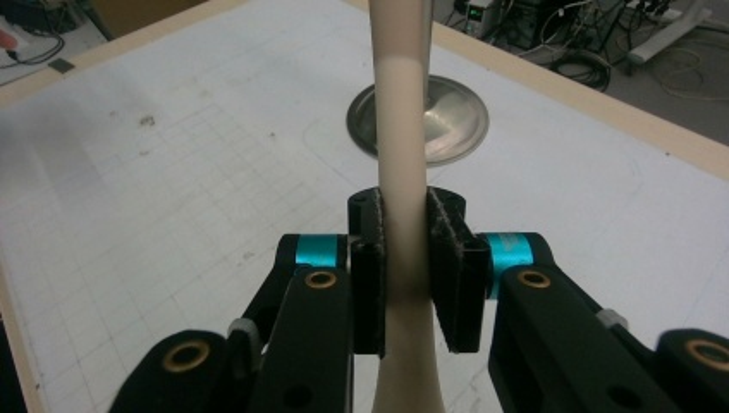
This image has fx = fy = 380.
> checking depth order, pixel (88, 114) or the handle located at (401, 129) nearer the camera?
A. pixel (88, 114)
B. the handle located at (401, 129)
B
> Need depth of pixel (250, 248) from the camera.
A. 31.0 centimetres
B. 14.3 centimetres
A
> I need to know which of pixel (588, 253) and pixel (368, 312) is farther from the camera.
A. pixel (588, 253)
B. pixel (368, 312)
A
> Is pixel (47, 42) more than 300 centimetres from where the picture was taken?
A. Yes
B. No
B
> Where along the depth axis is pixel (219, 262), counting from the camera?
A. 30.4 centimetres
B. 119.2 centimetres
C. 60.2 centimetres
D. 236.0 centimetres
A
> Depth to pixel (222, 326), please.
A. 12.5 centimetres
B. 27.1 centimetres
B
> Checking: how far is pixel (222, 326) from the handle located at (401, 129)?
A. 23.2 centimetres
B. 37.9 centimetres
A
